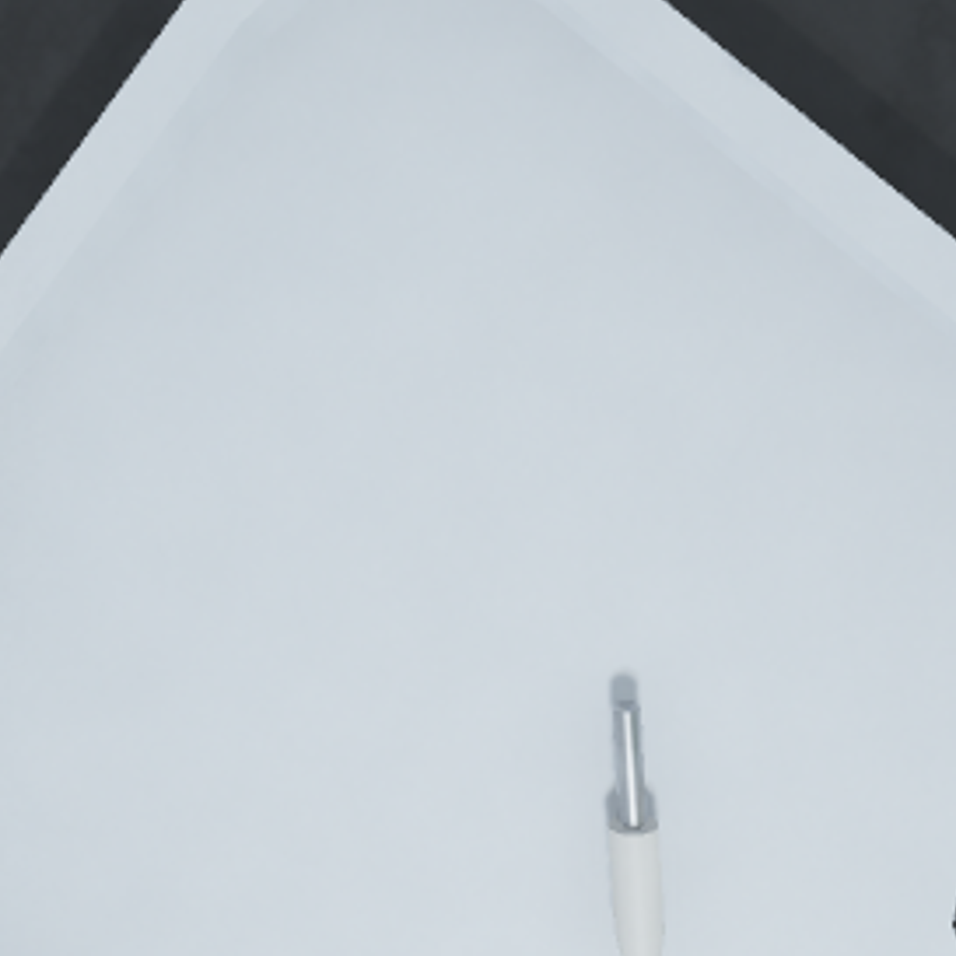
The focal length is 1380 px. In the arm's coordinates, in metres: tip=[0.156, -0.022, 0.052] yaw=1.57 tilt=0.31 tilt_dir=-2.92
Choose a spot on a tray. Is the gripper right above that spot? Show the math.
Tray: at (414, 579)
Where the gripper would land: (435, 524)
Error right in the image ≈ -0.003 m
Error up in the image ≈ -0.008 m
Image right, in the arm's axes = (cos(yaw), sin(yaw)) = (cos(1.57), sin(1.57)) = (0.001, 1.000)
Image up, in the arm's axes = (-sin(yaw), cos(yaw)) = (-1.000, 0.001)
Move = error right · image right + error up · image up = -0.003 · (0.001, 1.000) + (-0.008) · (-1.000, 0.001) = (0.008, -0.003) m
Target = tip + move = (0.156, -0.022) + (0.008, -0.003) = (0.164, -0.025) m
Distance to move = √(0.008² + (-0.003)²) = 0.009 m
Lined up (within 0.02 m)? 0.009 < 0.02, so yes
